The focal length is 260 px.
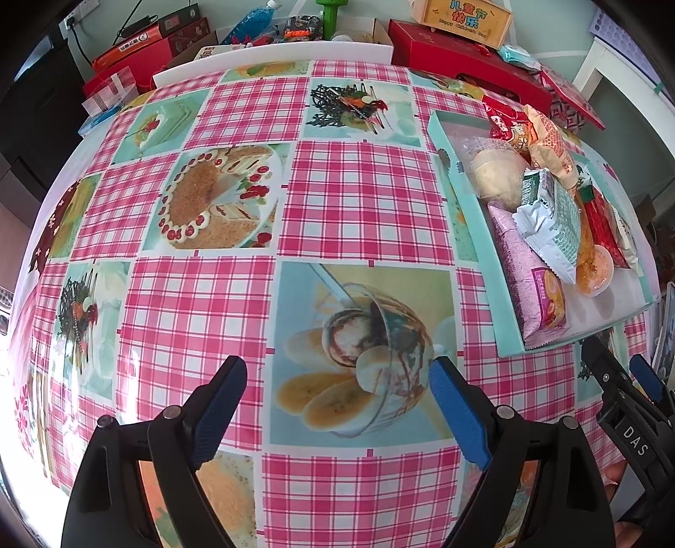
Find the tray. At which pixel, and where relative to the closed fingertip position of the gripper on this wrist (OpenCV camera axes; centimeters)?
(487, 260), offset (10.4, -5.5, 2.7)

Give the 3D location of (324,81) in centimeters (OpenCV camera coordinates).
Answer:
(-1.4, -24.7, 23.3)

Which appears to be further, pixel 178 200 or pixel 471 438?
pixel 178 200

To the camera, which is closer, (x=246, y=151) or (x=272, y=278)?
(x=272, y=278)

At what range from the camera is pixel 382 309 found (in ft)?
0.521

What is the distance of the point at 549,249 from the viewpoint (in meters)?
0.124

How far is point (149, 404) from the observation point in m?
0.130

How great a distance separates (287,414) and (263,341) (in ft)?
0.149

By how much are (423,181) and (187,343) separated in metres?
0.217

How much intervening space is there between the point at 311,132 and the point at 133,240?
190 mm

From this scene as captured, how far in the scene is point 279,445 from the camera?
128 millimetres

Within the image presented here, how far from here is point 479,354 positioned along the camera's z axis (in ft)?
0.496

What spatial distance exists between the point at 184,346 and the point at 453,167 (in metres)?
0.243

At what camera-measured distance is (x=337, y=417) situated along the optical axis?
0.446 feet

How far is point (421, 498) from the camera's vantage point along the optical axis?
118 mm

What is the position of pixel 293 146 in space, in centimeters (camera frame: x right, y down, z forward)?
(-3.8, -12.9, 20.5)

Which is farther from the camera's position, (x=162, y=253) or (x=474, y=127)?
(x=474, y=127)

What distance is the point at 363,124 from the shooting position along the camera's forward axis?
220 millimetres
